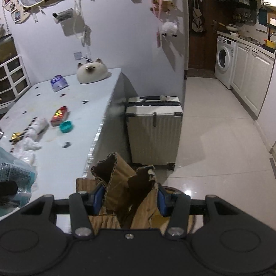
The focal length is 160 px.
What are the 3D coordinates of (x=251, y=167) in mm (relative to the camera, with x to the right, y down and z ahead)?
(1045, 250, 1163)

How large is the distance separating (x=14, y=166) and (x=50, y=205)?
0.135m

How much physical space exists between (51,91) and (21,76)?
402 millimetres

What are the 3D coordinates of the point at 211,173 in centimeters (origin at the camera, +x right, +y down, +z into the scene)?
(60.6, 28.2, 117.9)

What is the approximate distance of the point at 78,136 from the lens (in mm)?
483

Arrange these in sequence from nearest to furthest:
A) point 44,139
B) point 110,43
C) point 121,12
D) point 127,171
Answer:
point 127,171, point 44,139, point 121,12, point 110,43

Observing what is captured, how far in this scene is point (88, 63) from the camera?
2.470 ft

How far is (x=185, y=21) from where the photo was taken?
0.712 meters

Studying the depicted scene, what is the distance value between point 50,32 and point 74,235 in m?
1.140

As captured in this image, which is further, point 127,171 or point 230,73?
point 230,73

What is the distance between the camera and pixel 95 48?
84.8 centimetres

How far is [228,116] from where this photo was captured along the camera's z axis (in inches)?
67.33

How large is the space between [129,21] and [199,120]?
1.286m

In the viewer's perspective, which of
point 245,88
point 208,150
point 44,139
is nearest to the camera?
point 44,139

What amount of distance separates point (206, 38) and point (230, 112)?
1636 mm

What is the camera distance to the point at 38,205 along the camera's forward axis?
2.78 inches

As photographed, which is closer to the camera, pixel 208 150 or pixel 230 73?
pixel 208 150

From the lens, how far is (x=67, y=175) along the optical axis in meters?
0.373

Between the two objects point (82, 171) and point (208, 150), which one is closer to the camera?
point (82, 171)

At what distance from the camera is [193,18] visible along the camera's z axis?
211.3 cm

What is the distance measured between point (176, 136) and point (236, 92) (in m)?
1.749

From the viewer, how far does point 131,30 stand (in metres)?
0.763

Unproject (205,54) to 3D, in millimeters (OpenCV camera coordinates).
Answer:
(1319, -1633, 2560)
